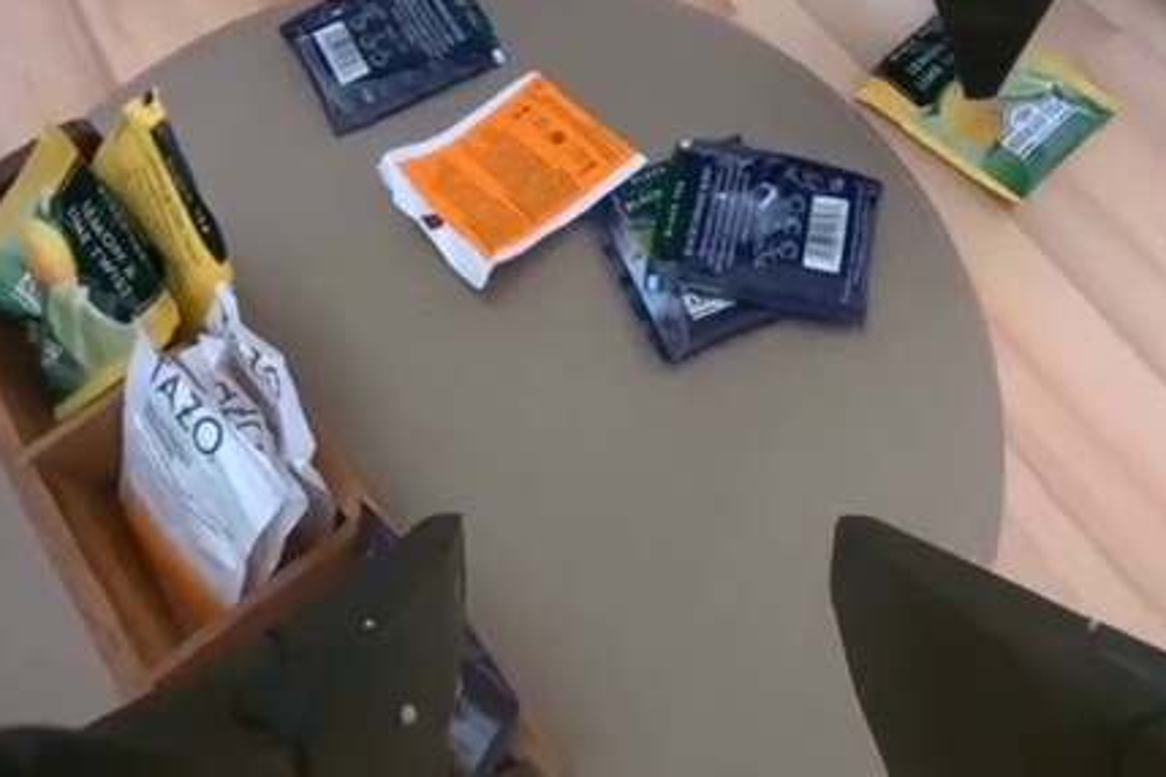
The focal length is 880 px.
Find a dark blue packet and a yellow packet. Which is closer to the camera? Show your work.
Dark blue packet: at (400, 39), depth ≈ 35.1 cm
Yellow packet: at (139, 161), depth ≈ 25.6 cm
Depths: 25.6 < 35.1
Closer: yellow packet
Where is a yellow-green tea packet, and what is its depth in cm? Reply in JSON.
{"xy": [1004, 137], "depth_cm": 31.9}
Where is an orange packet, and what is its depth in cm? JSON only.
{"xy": [490, 183], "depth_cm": 32.3}
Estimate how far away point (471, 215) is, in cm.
31.6
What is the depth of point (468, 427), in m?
0.293
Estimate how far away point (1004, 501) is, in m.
0.273
